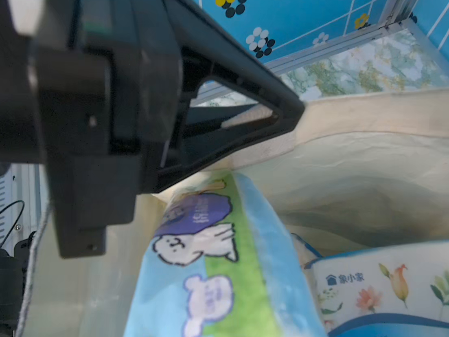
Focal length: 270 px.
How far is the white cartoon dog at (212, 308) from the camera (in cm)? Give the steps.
Actual size ≈ 1.1 cm
Opposite edges: (187, 307), (231, 309)
Size in pixels = √((231 - 187)² + (309 - 307)²) = 44 px
Distance = focal length × actual size / size in pixels = 270 × 1.1 / 44 = 6.8 cm
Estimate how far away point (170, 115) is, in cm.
7.1
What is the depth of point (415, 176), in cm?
18.9
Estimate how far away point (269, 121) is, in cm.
13.1
